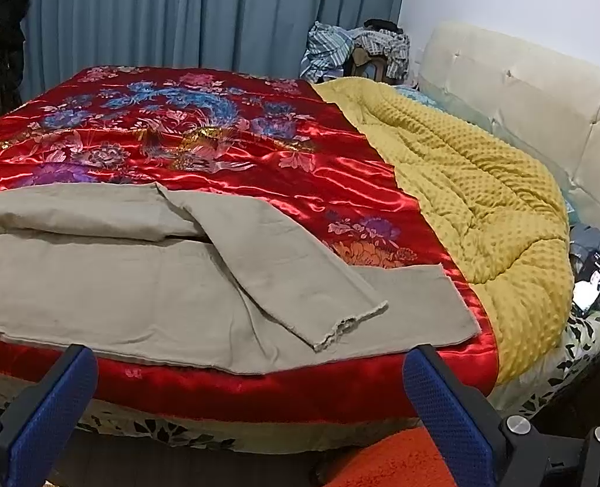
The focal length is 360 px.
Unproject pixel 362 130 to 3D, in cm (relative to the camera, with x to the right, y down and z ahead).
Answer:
(22.0, -37.8, 117.3)

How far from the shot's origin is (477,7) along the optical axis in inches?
65.13

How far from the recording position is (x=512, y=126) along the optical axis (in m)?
1.409

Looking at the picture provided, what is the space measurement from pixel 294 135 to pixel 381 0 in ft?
7.268

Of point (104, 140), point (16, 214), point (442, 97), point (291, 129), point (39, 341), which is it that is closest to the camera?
point (39, 341)

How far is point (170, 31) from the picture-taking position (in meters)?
2.164

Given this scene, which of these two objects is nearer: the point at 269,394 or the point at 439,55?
the point at 269,394

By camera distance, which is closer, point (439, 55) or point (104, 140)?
point (104, 140)

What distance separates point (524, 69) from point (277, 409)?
69.71 inches

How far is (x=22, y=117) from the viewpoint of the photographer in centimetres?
92.7

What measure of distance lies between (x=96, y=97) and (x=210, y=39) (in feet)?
4.671

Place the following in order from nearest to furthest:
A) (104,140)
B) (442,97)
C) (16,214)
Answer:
1. (16,214)
2. (104,140)
3. (442,97)

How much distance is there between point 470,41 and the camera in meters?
1.692

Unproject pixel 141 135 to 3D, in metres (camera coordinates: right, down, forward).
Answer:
(-0.418, -0.295, 0.870)

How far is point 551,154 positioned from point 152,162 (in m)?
1.465

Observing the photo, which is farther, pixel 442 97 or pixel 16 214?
pixel 442 97

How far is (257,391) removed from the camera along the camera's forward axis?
0.339 metres

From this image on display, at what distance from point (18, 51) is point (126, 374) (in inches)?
110.93

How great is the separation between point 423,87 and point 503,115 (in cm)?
83.7

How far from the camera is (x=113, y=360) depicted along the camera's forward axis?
0.312 meters

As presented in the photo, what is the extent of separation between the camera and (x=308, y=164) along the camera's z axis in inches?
34.27

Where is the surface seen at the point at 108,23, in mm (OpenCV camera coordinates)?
(-1341, -1638, 1998)

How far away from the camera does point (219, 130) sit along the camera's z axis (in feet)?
3.216
